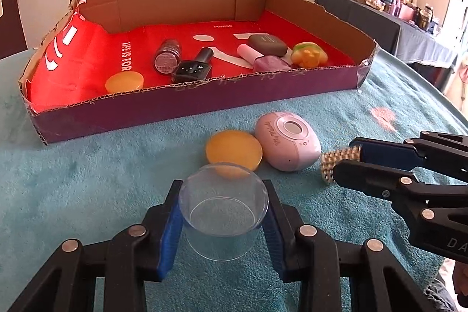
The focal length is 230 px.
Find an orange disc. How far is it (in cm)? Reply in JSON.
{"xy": [234, 146], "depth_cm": 15.1}
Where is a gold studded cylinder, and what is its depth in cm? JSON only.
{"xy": [331, 158], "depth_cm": 14.9}
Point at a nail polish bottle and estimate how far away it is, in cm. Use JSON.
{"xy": [263, 62], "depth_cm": 23.8}
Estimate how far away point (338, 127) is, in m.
0.202
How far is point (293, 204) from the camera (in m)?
0.139
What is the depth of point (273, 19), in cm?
39.0
